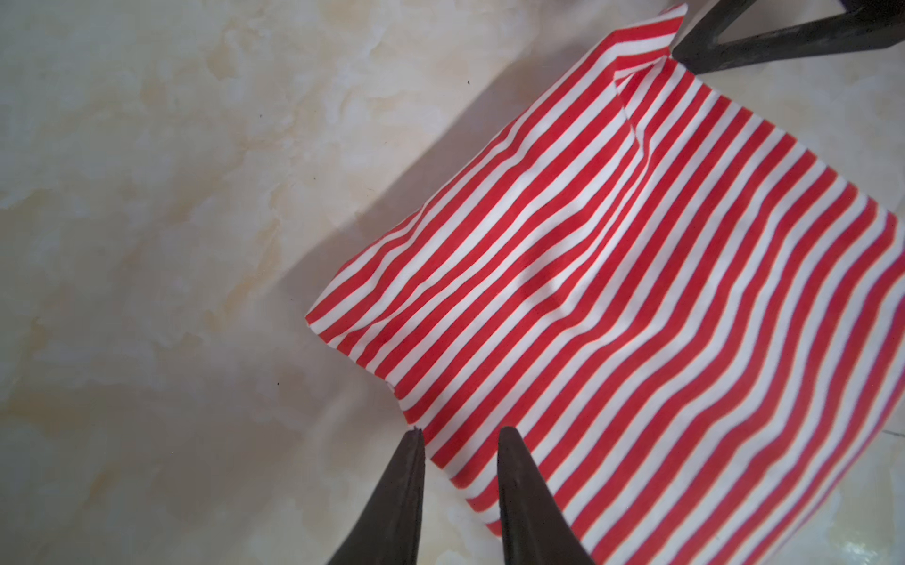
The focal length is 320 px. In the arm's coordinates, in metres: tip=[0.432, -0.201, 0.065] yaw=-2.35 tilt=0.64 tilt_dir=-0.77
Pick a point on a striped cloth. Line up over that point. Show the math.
Striped cloth: pixel (639, 293)
Going straight down, the gripper lands at: (455, 418)
Error right in the image: about 0.081 m
Error up in the image: about 0.049 m
Image right, in the arm's axes = (cos(yaw), sin(yaw)) = (cos(-2.35), sin(-2.35)) = (-0.703, -0.711)
Image up, in the arm's axes = (-sin(yaw), cos(yaw)) = (0.711, -0.703)
Move = error right * image right + error up * image up = 0.081 * (-0.703, -0.711) + 0.049 * (0.711, -0.703) = (-0.022, -0.092) m
New position = tip + move = (0.432, -0.201) + (-0.022, -0.092) = (0.410, -0.293) m
Length of the move = sqrt((-0.022)^2 + (-0.092)^2) = 0.095 m
Lined up before the move (within 0.02 m)? 0.095 >= 0.02, so no
